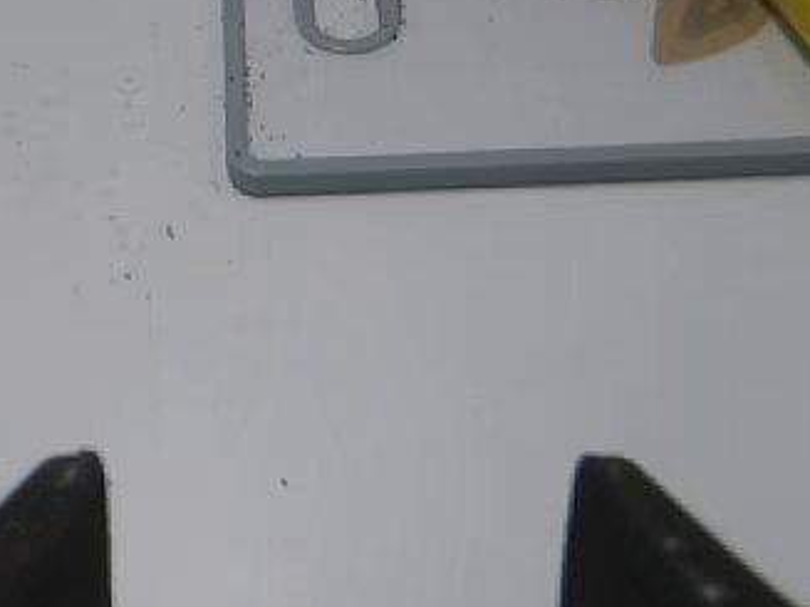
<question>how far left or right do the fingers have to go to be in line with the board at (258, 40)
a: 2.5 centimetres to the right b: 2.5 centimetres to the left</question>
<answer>b</answer>
